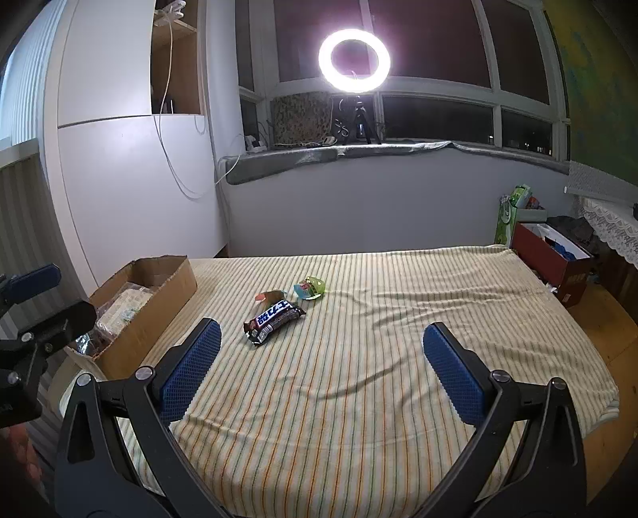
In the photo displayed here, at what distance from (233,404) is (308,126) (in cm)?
144.8

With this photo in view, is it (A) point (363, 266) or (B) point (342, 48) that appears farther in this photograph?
(B) point (342, 48)

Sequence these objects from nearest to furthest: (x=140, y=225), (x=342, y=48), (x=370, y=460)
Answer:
(x=370, y=460) → (x=140, y=225) → (x=342, y=48)

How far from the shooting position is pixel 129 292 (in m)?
0.294

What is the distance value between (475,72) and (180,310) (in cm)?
198.3

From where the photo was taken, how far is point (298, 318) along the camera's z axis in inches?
12.51

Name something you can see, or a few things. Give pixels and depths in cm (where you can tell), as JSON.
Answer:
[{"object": "white cupboard wall", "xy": [132, 191], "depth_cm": 44.5}, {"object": "green bag", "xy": [510, 219], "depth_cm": 70.2}, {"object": "small brown-and-red snack", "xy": [271, 296], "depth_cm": 34.7}, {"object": "cardboard box", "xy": [160, 307], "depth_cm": 29.1}, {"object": "striped bedspread", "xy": [359, 359], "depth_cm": 24.4}, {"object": "red box", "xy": [554, 259]}]

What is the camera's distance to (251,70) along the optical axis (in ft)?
3.977

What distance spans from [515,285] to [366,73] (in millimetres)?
807

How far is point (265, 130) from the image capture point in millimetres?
1370

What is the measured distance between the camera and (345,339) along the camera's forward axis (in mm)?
275

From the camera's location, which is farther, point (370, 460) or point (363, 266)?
point (363, 266)

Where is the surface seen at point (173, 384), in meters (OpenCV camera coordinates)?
(-0.048, 0.043, 0.061)

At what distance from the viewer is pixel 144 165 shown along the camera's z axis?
1.567 feet

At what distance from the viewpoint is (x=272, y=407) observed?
197 millimetres

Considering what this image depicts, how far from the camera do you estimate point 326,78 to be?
2.364 ft

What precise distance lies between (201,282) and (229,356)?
0.697ft

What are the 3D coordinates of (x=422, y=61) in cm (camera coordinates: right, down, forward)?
(65.6, -122.5, 112.4)
